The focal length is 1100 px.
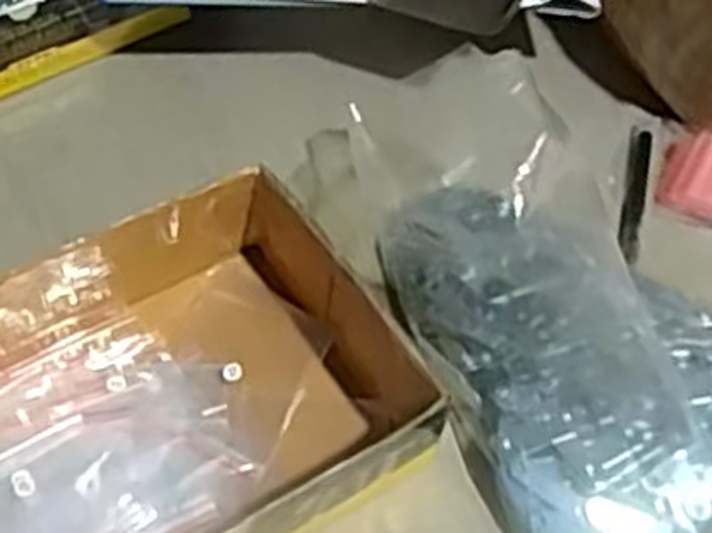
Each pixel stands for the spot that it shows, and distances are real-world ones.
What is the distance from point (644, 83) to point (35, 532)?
0.474 meters

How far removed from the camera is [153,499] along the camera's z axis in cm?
54.1

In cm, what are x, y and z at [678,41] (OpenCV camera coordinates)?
(19.3, -13.6, 69.4)

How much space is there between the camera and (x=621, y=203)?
699 mm

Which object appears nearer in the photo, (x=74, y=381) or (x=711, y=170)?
(x=74, y=381)

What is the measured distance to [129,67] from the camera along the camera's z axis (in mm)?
736

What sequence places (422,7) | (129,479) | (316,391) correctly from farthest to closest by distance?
(422,7) > (316,391) > (129,479)

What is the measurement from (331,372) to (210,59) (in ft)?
0.846

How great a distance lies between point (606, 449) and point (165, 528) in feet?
0.722

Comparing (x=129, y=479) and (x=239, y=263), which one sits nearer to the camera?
(x=129, y=479)

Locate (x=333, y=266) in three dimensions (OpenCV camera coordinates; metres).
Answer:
(-0.012, 0.000, 0.574)

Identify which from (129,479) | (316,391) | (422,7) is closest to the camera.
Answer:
(129,479)

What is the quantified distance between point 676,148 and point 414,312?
0.708 feet

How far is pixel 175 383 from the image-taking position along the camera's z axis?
591mm

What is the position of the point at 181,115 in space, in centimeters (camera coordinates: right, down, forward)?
(-11.4, -9.8, 70.5)

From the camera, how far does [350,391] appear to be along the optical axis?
605mm

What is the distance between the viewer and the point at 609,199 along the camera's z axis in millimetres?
702

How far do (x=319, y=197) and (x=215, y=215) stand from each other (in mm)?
87

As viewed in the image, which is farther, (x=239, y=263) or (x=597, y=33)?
(x=597, y=33)

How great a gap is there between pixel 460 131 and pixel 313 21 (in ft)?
0.483

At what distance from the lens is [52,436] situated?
0.557 metres

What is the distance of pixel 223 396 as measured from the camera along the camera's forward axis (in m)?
0.594

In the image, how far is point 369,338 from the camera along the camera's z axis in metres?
0.588
